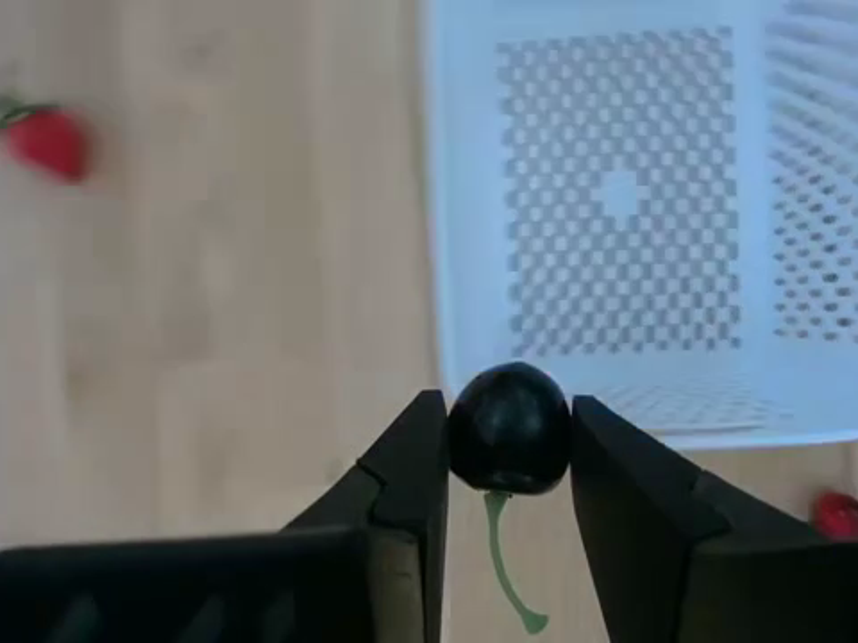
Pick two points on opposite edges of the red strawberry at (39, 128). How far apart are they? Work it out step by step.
Real size ≈ 3.0 cm
Opposite edges: (23, 164), (51, 103)
Size in pixels = sqrt((51 - 23)^2 + (164 - 103)^2) = 67 px
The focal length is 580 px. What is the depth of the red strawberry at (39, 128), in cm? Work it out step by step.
Distance = focal length * real size / size in pixels = 580 * 3.0 / 67 = 26.0 cm
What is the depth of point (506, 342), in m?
0.260
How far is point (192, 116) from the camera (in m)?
0.272
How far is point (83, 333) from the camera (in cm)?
28.1
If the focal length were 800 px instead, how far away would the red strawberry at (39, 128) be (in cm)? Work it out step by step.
Distance = focal length * real size / size in pixels = 800 * 3.0 / 67 = 35.8 cm
